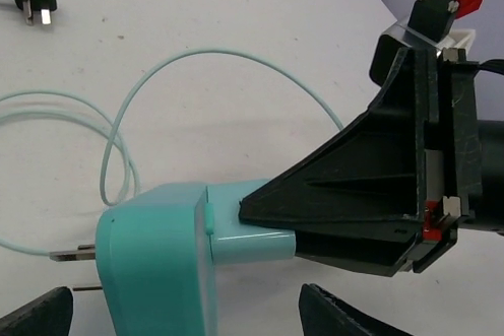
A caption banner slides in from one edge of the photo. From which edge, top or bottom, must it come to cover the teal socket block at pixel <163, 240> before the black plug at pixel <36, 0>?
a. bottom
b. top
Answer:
a
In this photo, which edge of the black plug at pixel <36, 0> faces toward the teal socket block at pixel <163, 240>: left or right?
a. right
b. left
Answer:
a
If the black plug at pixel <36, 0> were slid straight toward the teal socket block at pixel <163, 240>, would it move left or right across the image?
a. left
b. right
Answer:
b
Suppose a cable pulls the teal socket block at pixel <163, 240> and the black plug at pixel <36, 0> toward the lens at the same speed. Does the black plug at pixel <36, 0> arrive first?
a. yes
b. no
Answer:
b
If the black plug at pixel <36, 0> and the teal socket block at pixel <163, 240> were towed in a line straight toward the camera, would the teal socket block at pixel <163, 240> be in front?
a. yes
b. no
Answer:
a
